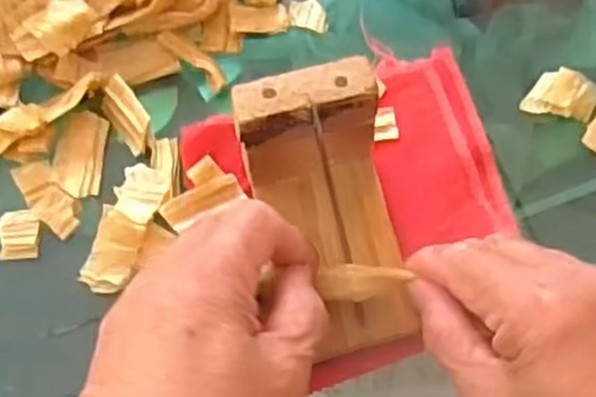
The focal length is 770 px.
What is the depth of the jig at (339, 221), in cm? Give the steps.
Endpoints: (296, 70), (366, 351)
True size ≈ 12.5 cm
Apparent size = sqrt((366 - 296)^2 + (351 - 70)^2) = 290 px
Distance = focal length * true size / apparent size = 770 * 12.5 / 290 = 33.2 cm
